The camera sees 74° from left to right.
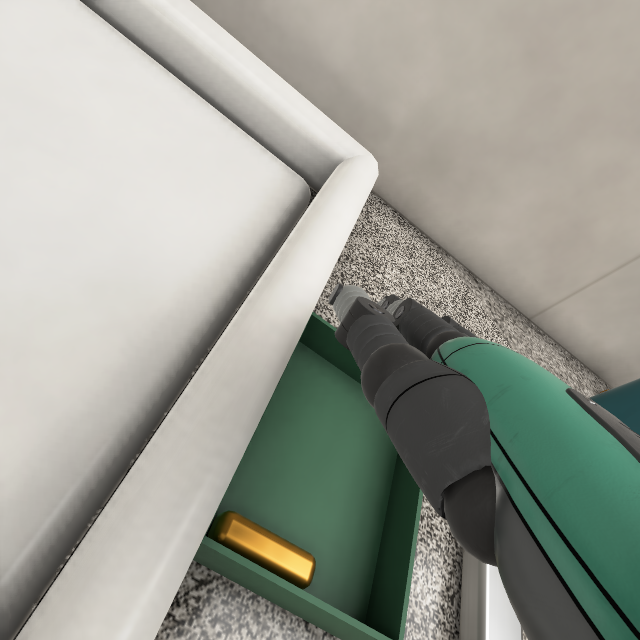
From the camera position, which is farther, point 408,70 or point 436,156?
point 436,156

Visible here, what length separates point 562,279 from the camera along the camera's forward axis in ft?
1.66

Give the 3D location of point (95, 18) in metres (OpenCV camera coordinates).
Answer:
(-0.190, -0.255, 0.357)

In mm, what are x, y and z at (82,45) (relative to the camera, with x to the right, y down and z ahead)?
(-187, -216, 331)

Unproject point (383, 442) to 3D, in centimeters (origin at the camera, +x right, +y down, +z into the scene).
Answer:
(4.7, 9.1, 31.3)

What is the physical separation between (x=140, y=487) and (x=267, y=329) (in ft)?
0.32

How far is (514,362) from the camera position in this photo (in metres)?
0.11

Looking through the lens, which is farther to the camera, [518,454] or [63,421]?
[63,421]

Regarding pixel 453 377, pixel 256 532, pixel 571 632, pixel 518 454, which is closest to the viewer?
pixel 571 632

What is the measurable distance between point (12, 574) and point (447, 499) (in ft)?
0.56

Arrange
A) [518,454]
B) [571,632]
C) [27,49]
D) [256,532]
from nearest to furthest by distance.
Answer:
1. [571,632]
2. [518,454]
3. [256,532]
4. [27,49]

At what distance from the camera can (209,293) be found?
0.28 m

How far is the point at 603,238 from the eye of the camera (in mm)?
459

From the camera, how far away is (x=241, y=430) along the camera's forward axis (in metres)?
0.19

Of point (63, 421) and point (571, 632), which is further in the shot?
point (63, 421)

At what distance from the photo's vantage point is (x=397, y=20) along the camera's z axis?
38.7 cm

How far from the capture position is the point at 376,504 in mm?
282

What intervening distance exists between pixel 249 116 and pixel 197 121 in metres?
0.06

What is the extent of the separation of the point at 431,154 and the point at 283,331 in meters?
0.32

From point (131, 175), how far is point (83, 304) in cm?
11.2

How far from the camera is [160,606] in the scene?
14.7 centimetres

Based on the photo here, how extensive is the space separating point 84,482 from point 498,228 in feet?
1.53

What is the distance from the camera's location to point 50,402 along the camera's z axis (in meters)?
0.20
